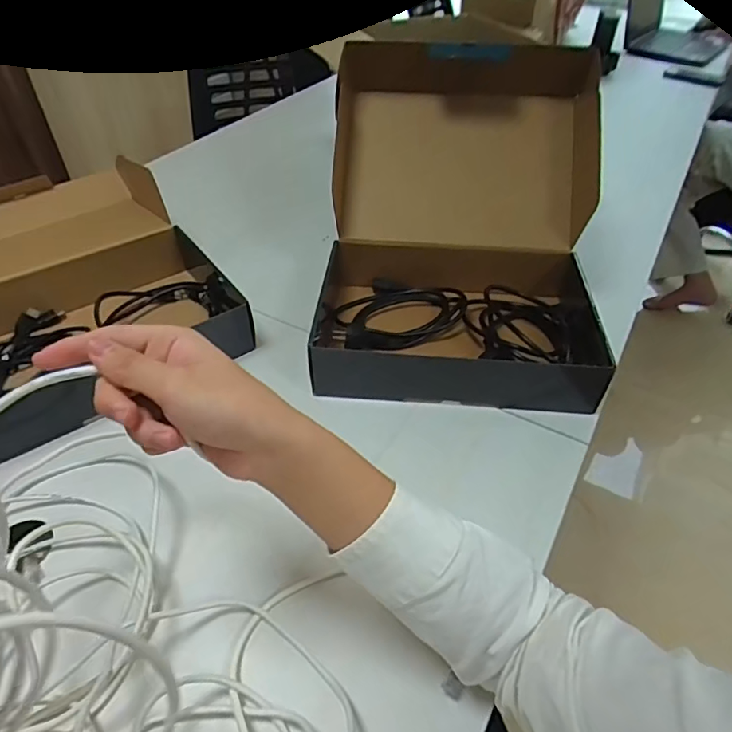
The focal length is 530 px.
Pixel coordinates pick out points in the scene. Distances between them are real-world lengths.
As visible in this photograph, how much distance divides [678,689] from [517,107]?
705 mm

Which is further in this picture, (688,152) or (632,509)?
(632,509)

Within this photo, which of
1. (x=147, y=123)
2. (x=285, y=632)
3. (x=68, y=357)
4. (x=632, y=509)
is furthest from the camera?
(x=147, y=123)

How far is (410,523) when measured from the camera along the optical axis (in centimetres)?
34.8

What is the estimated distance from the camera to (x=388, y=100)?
2.477ft

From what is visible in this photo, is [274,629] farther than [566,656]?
Yes

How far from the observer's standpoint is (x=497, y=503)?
54.6 centimetres

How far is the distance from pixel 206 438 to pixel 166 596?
260mm

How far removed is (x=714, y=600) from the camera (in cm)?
121.0

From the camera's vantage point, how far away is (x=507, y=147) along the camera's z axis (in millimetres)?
739

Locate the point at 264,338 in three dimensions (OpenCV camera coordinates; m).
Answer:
(-0.139, -0.038, 0.725)

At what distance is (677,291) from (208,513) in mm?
1833

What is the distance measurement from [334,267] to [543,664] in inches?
22.06

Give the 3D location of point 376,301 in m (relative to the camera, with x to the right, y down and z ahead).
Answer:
(0.015, -0.093, 0.756)

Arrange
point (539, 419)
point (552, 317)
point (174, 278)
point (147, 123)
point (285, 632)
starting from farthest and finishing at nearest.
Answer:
point (147, 123), point (174, 278), point (552, 317), point (539, 419), point (285, 632)

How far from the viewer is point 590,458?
103.12 inches

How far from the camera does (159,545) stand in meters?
0.509

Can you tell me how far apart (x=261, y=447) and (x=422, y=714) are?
0.269m

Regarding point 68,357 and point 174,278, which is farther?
point 174,278

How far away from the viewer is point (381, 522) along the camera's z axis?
1.107ft

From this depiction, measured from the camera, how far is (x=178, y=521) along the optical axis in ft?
1.735

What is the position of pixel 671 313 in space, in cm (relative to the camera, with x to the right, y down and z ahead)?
(106.7, -18.3, 185.5)

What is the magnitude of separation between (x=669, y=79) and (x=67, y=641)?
5.772 feet
